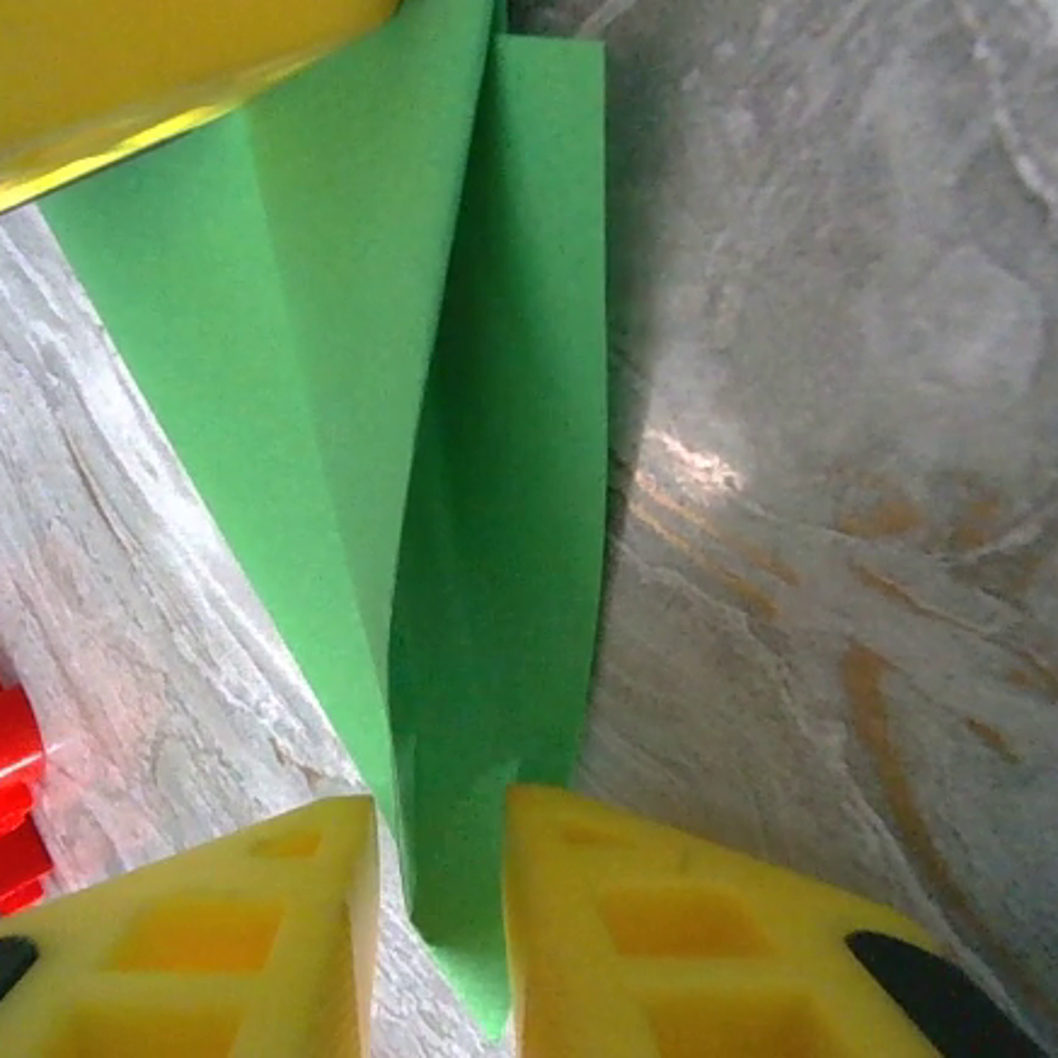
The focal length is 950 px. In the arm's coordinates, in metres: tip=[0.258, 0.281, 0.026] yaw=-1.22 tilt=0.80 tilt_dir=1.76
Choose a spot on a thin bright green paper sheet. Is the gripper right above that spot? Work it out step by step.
Thin bright green paper sheet: pixel (393, 458)
Where the gripper would land: (489, 803)
Gap right in the image ~ -0.010 m
Gap up in the image ~ 0.037 m
Image right, in the arm's axes = (cos(yaw), sin(yaw)) = (cos(-1.22), sin(-1.22)) = (0.344, -0.939)
Image up, in the arm's axes = (-sin(yaw), cos(yaw)) = (0.939, 0.344)
Move = gap right * image right + gap up * image up = -0.010 * (0.344, -0.939) + 0.037 * (0.939, 0.344) = (0.031, 0.022) m
Target = tip + move = (0.258, 0.281) + (0.031, 0.022) = (0.289, 0.303) m
Length of the move = sqrt(0.031**2 + 0.022**2) = 0.038 m
Lined up (within 0.02 m)? 0.038 >= 0.02, so no
